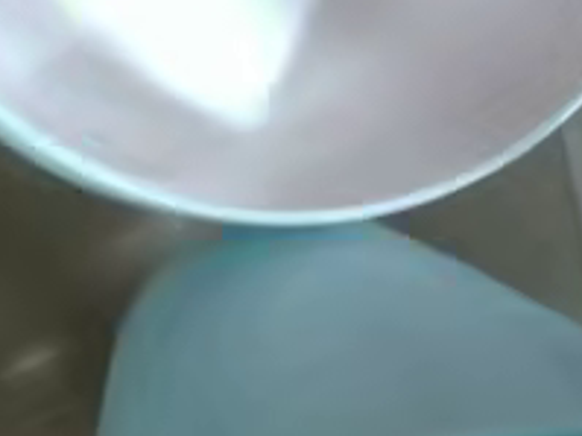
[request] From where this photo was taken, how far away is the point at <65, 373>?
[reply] Roughly 17.9 centimeters.
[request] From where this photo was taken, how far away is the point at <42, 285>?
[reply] Roughly 17.6 centimeters.
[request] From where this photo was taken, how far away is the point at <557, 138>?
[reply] Roughly 22.0 centimeters.
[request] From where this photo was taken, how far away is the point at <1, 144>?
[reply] Roughly 17.3 centimeters.
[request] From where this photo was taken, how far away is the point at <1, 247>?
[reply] Roughly 17.3 centimeters.
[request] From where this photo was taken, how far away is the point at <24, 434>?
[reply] Roughly 17.6 centimeters.
